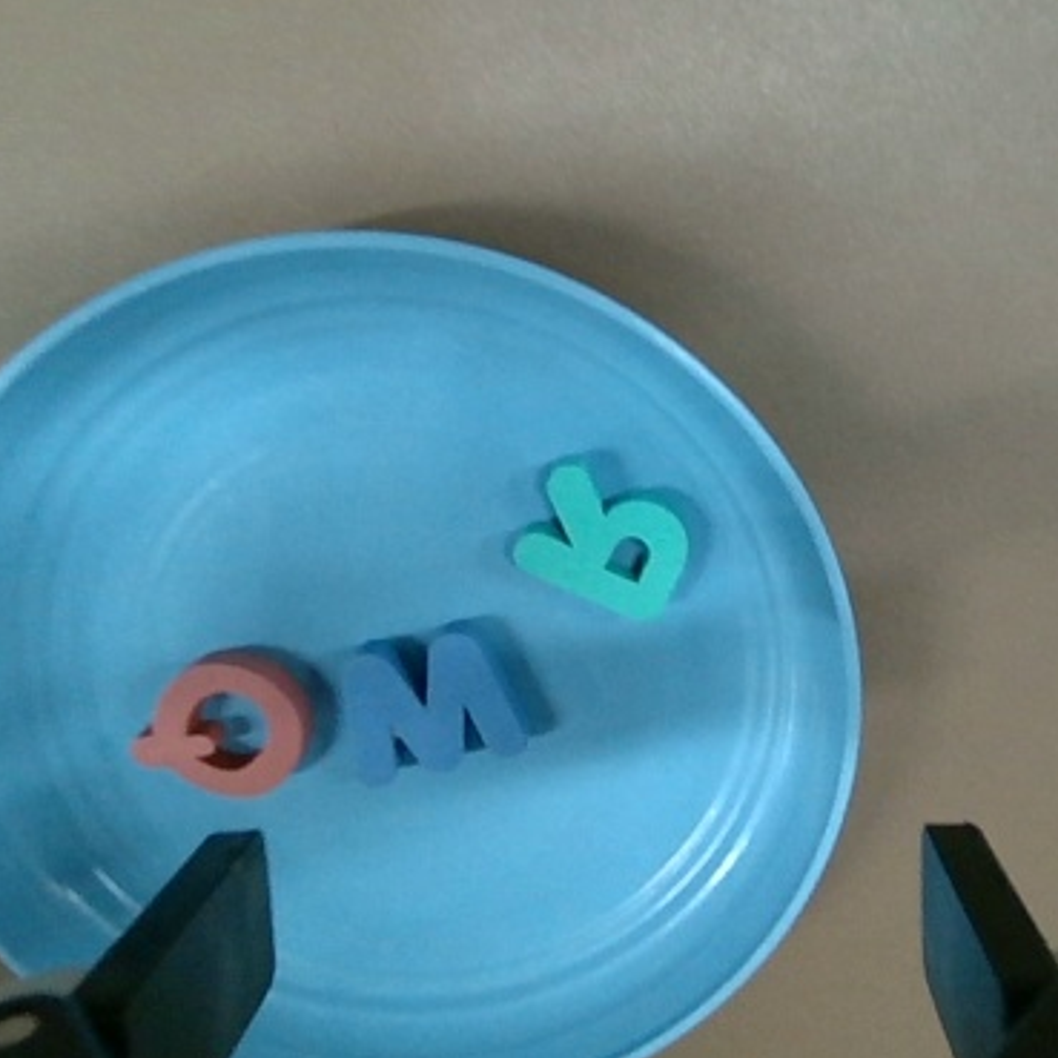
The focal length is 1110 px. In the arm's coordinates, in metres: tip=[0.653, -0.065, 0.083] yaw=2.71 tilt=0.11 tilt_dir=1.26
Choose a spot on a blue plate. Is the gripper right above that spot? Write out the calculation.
Blue plate: pixel (61, 494)
Where the gripper would land: (613, 622)
Gap right in the picture ≈ -0.114 m
Gap up in the picture ≈ 0.033 m
Picture right, in the arm's axes = (cos(yaw), sin(yaw)) = (cos(2.71), sin(2.71)) = (-0.908, 0.418)
Picture up, in the arm's axes = (-sin(yaw), cos(yaw)) = (-0.418, -0.908)
Move = gap right × picture right + gap up × picture up = -0.114 × (-0.908, 0.418) + 0.033 × (-0.418, -0.908) = (0.090, -0.078) m
Target = tip + move = (0.653, -0.065) + (0.090, -0.078) = (0.743, -0.143) m
Length of the move = √(0.090² + (-0.078)²) = 0.119 m
Lined up (within 0.02 m)? 0.119 ≥ 0.02, so no
